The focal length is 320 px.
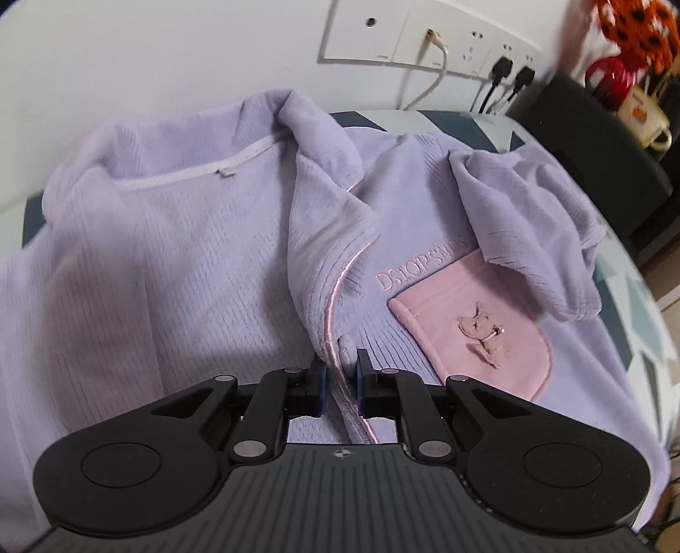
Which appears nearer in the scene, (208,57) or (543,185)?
(208,57)

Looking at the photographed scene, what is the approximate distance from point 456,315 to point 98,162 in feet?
0.873

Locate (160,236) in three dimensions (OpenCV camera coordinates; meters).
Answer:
(-0.103, -0.025, 0.156)

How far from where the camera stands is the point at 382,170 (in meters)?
0.236

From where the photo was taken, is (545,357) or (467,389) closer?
(467,389)

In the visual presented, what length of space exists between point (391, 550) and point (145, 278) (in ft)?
0.527

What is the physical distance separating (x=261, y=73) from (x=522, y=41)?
1.372ft

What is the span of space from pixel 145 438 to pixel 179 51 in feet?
0.838

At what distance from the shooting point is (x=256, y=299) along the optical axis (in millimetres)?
158

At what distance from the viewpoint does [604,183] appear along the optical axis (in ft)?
1.194

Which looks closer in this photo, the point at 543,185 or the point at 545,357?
the point at 545,357

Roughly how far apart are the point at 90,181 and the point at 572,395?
1.209ft

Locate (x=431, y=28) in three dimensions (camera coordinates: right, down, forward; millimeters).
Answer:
(101, -284, 261)

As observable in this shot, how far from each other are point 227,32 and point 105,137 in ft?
0.415

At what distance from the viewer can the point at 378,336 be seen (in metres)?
0.169

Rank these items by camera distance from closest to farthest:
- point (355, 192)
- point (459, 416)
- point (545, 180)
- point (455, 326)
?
point (459, 416)
point (455, 326)
point (355, 192)
point (545, 180)

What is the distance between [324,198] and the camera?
7.64 inches

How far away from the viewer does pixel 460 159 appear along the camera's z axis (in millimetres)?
253

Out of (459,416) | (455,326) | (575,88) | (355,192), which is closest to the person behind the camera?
(459,416)

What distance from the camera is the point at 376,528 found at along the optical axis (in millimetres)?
39

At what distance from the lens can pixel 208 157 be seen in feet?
0.672

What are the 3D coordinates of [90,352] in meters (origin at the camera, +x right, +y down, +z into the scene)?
(-0.116, 0.033, 0.108)

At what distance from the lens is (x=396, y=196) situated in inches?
8.90
